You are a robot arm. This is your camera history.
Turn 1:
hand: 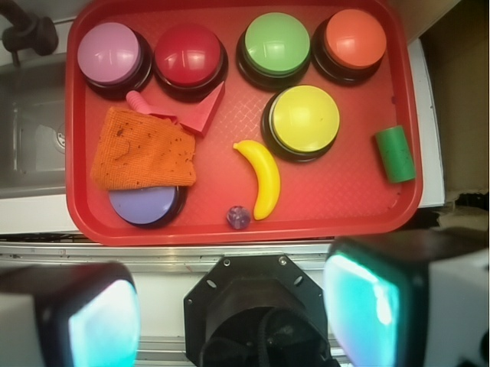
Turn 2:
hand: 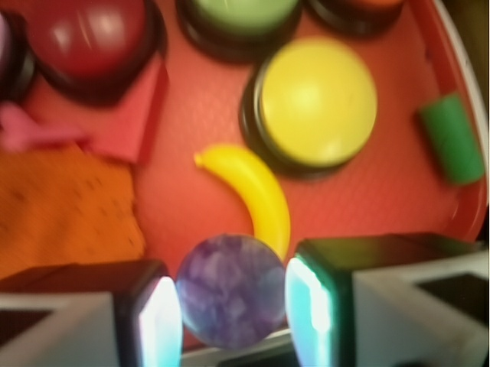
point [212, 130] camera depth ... 17 cm.
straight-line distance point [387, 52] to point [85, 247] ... 24 cm.
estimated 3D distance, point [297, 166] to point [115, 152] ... 11 cm.
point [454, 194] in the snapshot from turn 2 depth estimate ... 19 cm.
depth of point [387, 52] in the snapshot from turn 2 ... 19 cm.
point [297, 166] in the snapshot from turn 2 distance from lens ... 16 cm.
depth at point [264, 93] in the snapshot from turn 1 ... 30 cm.
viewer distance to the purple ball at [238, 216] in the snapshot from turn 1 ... 27 cm.
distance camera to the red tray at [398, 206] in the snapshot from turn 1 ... 29 cm.
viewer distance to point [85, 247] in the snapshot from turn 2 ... 12 cm.
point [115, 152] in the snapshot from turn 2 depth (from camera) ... 14 cm.
